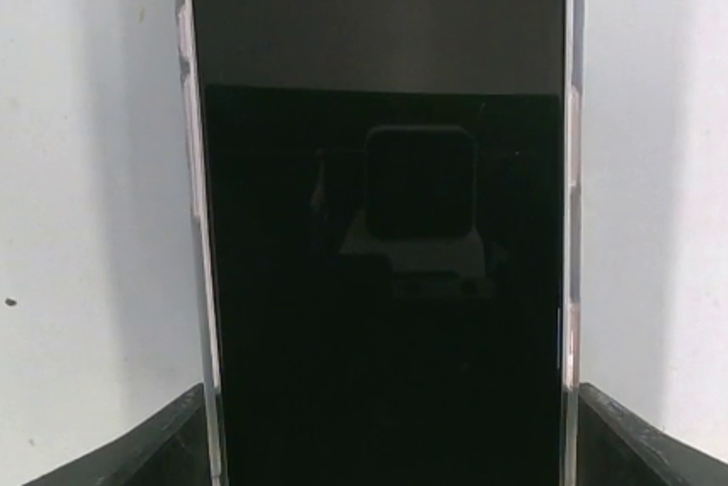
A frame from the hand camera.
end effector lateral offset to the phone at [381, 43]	0.4 cm left
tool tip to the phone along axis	3.0 cm
